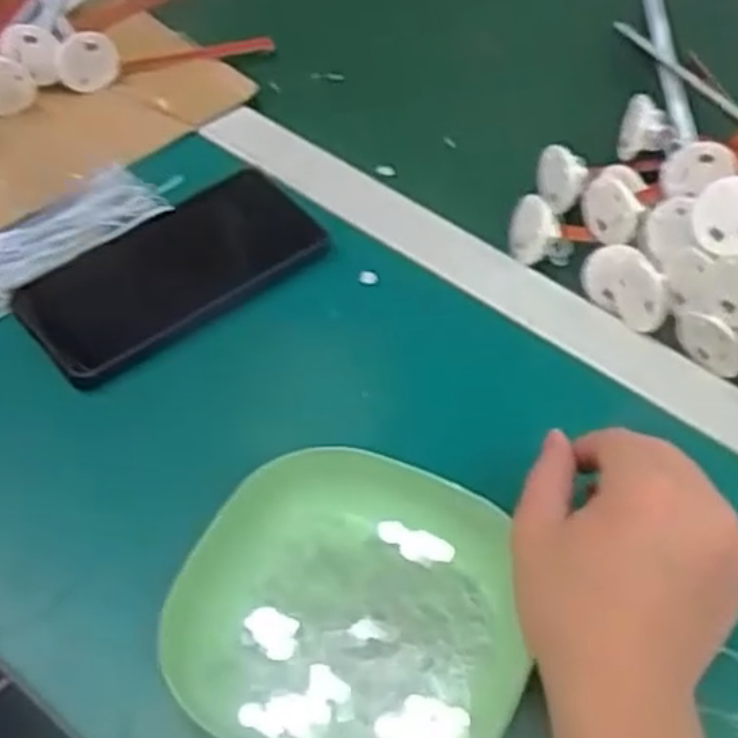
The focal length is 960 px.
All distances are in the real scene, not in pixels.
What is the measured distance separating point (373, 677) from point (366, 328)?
0.198m

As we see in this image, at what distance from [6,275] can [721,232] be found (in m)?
0.365

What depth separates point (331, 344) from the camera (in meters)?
0.513

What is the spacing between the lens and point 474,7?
83.1cm

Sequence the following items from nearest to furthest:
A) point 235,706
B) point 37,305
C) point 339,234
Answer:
point 235,706 → point 37,305 → point 339,234

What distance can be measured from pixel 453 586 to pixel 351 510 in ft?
0.187

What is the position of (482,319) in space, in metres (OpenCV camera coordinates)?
(0.062, -0.027, 0.525)

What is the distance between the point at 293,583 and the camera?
0.414 meters

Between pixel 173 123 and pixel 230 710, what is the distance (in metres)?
0.367

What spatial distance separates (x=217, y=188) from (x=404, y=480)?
22.5 centimetres

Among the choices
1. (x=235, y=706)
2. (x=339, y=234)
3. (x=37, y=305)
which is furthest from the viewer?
(x=339, y=234)

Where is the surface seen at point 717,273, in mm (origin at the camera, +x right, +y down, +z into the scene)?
(171, -47, 478)

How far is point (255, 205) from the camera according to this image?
54.3 cm

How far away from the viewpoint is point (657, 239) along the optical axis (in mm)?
519

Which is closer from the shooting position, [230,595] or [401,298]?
[230,595]

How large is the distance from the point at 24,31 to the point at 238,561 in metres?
0.353

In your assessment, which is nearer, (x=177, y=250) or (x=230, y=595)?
(x=230, y=595)

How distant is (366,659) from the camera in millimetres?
392

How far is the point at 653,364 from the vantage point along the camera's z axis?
509 mm

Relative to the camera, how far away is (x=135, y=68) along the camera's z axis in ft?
2.011

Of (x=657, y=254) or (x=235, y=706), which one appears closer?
(x=235, y=706)

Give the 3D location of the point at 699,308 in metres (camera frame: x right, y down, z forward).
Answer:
(0.168, -0.031, 0.492)

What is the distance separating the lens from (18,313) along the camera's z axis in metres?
0.492
